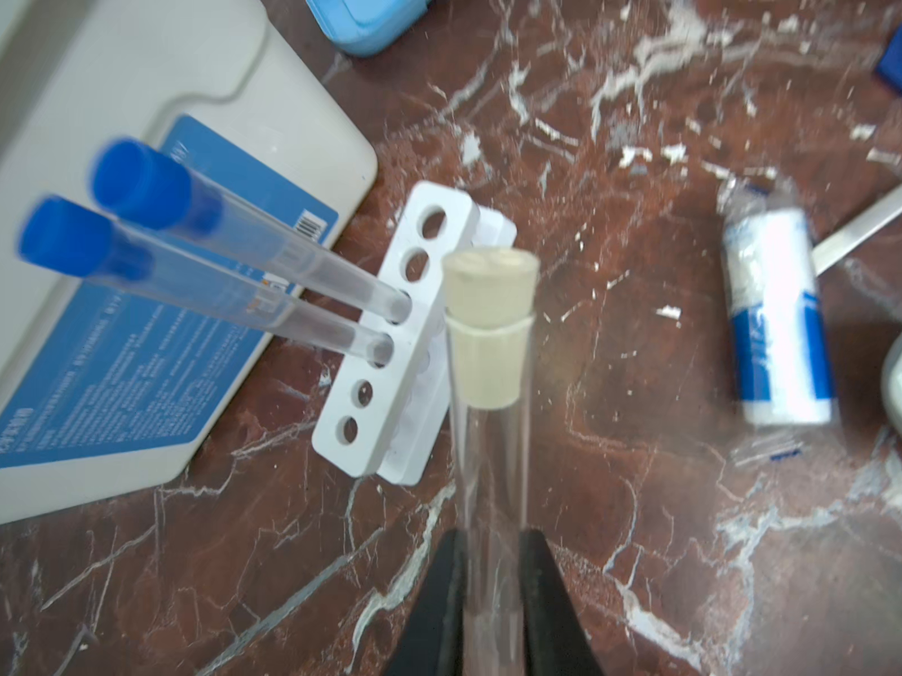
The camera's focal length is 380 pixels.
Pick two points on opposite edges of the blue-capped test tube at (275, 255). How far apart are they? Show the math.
True size ≈ 11.4 cm
Edge pixels: (96, 162), (400, 321)
Size in pixels = √((400 - 96)² + (321 - 162)²) = 343 px
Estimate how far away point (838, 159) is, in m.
0.183
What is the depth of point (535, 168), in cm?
23.3
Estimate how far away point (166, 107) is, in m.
0.153
